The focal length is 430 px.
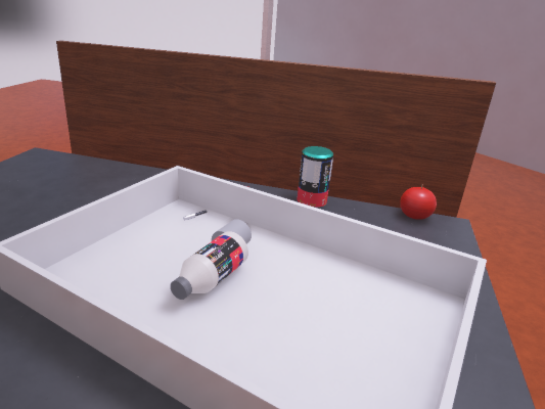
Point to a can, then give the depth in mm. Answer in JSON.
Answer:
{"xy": [315, 176], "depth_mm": 902}

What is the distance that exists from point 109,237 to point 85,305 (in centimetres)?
27.2

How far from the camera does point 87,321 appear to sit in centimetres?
52.2

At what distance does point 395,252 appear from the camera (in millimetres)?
717

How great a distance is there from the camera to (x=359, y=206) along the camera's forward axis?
96.8 centimetres

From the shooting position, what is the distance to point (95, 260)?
701mm

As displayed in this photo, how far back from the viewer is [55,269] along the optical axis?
2.197 ft

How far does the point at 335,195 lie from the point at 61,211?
0.678 meters

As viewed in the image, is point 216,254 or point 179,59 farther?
point 179,59

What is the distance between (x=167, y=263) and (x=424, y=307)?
411mm

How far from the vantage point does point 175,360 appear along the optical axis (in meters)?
0.454

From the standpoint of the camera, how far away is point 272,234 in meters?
0.820

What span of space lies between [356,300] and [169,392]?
0.311 meters

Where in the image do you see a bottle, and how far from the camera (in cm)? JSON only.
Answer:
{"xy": [210, 265], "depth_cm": 62.3}

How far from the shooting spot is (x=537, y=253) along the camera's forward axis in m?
2.511

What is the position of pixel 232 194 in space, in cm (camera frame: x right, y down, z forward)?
(-7.9, -1.9, 84.6)

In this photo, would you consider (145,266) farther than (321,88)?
No

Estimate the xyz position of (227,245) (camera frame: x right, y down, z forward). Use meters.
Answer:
(-0.070, 0.064, 0.667)

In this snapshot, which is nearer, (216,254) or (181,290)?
(181,290)
